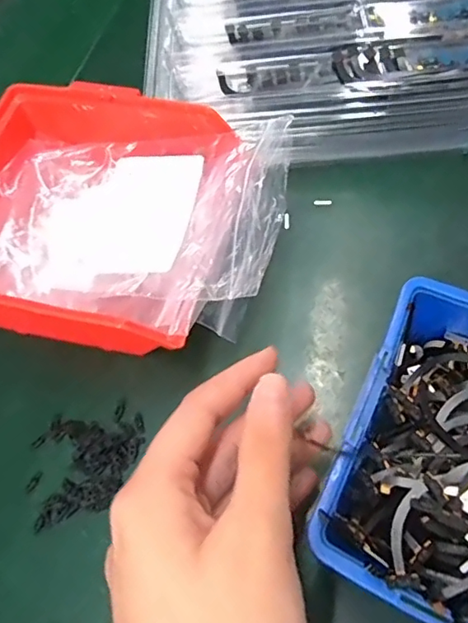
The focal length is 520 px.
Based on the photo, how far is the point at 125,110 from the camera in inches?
11.00

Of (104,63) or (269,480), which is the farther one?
(104,63)

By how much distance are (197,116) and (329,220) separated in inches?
3.95

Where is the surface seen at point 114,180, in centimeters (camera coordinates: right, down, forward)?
(-6.4, -7.2, 28.4)

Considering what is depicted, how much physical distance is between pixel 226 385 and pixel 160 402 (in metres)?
0.087

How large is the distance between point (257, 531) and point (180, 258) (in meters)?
0.131

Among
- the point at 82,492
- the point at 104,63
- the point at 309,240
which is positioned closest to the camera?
the point at 82,492

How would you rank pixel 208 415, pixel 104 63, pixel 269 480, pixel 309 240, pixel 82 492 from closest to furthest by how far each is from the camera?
pixel 269 480
pixel 208 415
pixel 82 492
pixel 309 240
pixel 104 63

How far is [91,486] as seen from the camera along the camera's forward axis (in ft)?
0.865

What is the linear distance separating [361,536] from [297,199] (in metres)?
0.183

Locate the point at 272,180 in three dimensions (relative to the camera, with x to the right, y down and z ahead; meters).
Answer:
(0.019, -0.064, 0.244)

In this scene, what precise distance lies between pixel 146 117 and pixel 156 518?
0.201 metres

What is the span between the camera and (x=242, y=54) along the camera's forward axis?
1.020 feet

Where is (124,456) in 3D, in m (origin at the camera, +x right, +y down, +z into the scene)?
(-0.049, 0.065, 0.267)

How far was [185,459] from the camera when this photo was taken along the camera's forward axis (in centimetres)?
18.0

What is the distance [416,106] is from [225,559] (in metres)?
0.258

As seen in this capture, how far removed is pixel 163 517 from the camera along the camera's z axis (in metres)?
0.162

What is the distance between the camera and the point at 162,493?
167 mm

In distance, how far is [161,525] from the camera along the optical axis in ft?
0.527

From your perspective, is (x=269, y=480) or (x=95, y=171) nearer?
(x=269, y=480)

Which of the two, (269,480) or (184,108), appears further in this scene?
(184,108)

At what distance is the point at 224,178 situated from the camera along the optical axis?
0.868 feet

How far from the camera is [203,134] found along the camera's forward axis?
0.907 ft
